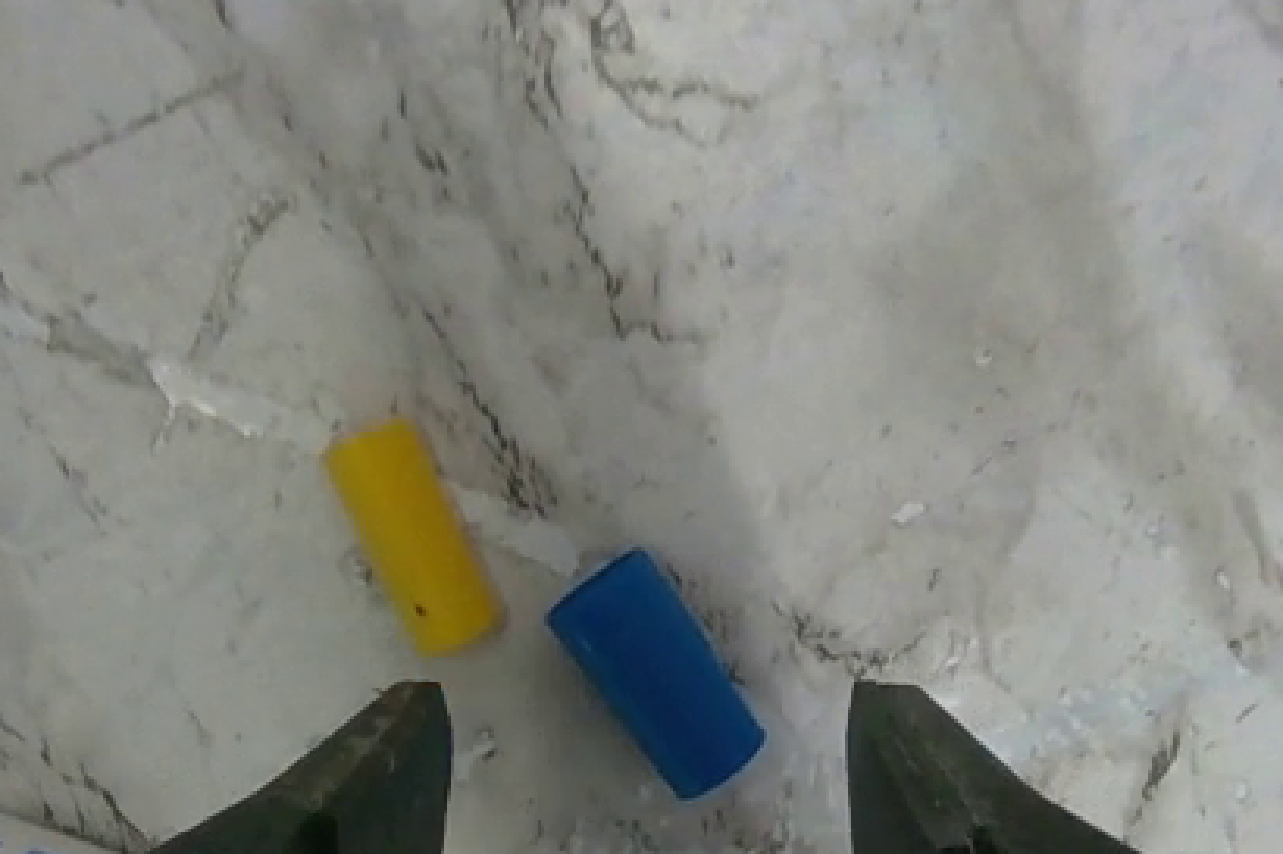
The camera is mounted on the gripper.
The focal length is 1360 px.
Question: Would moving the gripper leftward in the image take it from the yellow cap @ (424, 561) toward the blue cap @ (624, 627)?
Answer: no

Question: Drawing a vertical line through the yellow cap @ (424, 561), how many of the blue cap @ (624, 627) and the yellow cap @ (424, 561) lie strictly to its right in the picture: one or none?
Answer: one

